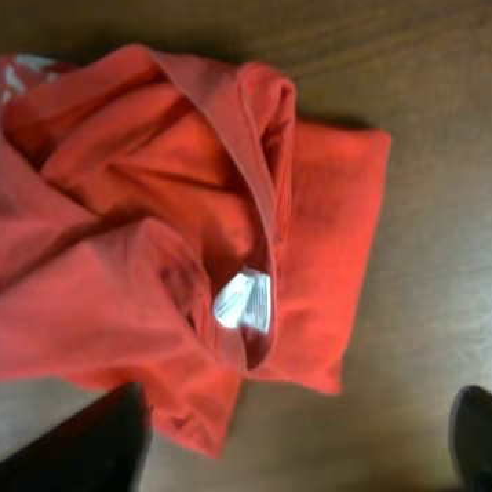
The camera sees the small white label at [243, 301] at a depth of 241 mm.
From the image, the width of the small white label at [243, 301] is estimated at 29 mm.
